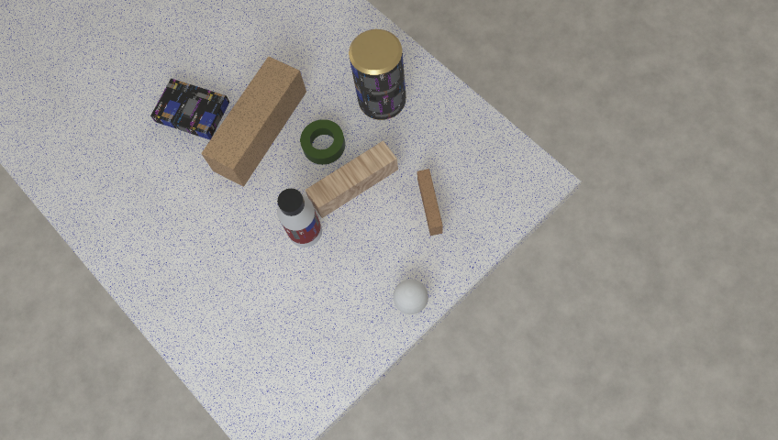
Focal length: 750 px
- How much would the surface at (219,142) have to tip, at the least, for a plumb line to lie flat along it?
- 90°
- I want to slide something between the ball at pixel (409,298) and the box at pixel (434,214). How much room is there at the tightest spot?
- 2.7 in
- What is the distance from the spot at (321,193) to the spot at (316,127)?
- 4.1 in
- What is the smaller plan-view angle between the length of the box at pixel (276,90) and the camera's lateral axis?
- 61°
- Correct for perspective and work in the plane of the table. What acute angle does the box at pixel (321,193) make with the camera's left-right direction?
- 34°
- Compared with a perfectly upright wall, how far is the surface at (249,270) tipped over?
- 90°
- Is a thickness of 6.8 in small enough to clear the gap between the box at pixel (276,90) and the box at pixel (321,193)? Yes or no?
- no
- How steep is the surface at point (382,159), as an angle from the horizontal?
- 1°
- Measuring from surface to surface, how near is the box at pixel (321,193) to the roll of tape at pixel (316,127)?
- 1.1 in
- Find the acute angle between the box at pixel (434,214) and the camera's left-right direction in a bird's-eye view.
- 79°
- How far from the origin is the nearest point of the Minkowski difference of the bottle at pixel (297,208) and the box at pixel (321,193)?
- 0.2 in
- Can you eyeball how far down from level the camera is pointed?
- 69°
